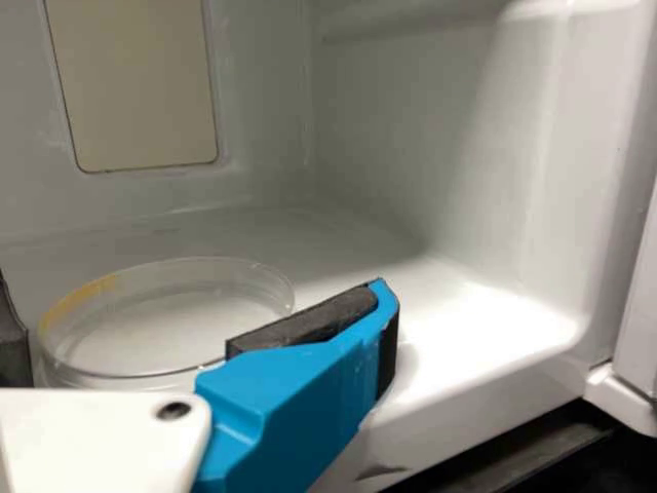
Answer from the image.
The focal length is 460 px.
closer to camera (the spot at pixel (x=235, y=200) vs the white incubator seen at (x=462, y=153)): The white incubator seen at (x=462, y=153)
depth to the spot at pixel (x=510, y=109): 7.7 in
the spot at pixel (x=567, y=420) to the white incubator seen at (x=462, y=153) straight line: 5.0 in
